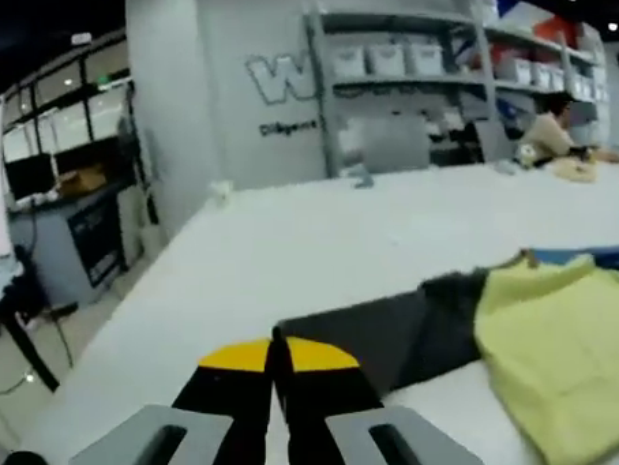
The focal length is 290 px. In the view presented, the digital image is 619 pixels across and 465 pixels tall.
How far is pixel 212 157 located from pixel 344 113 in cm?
129.9

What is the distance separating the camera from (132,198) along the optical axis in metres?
2.174

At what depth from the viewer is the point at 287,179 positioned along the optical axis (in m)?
2.766

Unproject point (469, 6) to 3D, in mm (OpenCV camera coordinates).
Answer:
(1665, -2090, 1830)

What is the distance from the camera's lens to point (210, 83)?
2259 millimetres

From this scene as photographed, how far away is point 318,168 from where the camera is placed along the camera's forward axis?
108.40 inches

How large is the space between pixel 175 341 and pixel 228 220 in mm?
478

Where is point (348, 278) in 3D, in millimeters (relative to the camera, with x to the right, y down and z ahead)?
(61, 72, 444)

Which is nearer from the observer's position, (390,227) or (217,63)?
(390,227)

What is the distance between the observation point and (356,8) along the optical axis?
174.0 centimetres

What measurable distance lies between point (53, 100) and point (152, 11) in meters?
2.105

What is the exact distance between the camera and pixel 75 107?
252.9cm

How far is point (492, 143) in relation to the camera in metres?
1.825

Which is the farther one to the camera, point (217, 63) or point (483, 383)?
point (217, 63)

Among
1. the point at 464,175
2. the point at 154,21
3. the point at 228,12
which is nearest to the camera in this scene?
the point at 464,175

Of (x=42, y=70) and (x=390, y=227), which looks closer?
(x=390, y=227)

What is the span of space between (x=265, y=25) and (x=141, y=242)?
2353mm

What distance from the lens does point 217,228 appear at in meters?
0.713

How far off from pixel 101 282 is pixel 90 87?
256.9 centimetres

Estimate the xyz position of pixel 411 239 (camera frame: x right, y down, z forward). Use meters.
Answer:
(0.199, 0.015, 0.543)

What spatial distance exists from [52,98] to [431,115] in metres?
4.693

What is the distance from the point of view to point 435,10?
2253 mm

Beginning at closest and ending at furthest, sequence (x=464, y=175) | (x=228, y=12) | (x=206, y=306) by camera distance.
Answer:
(x=206, y=306), (x=464, y=175), (x=228, y=12)
